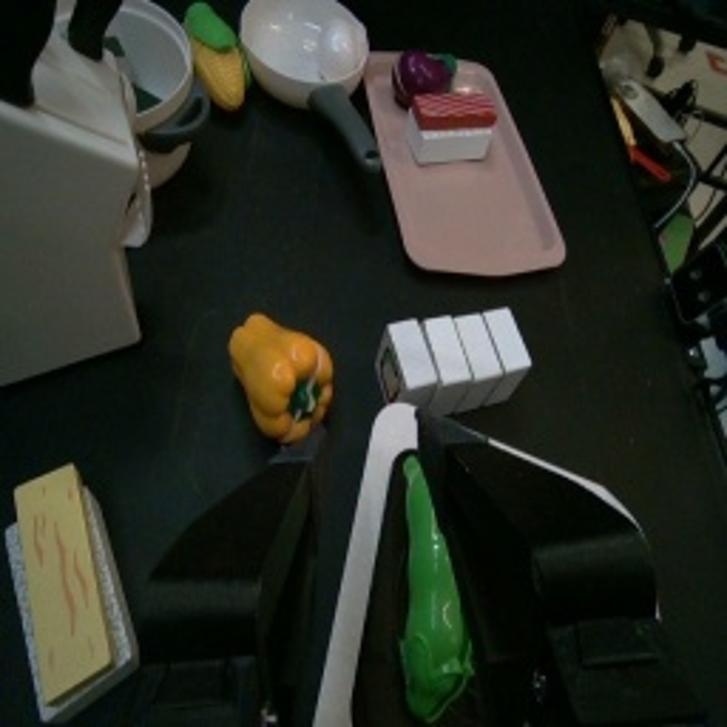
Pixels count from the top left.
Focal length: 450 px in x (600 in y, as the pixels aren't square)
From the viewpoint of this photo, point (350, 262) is 330 mm away.
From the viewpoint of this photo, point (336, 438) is 273 mm away.
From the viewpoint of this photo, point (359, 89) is 415 mm away.
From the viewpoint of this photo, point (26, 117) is 162 mm away.
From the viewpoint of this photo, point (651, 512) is 297 mm away.
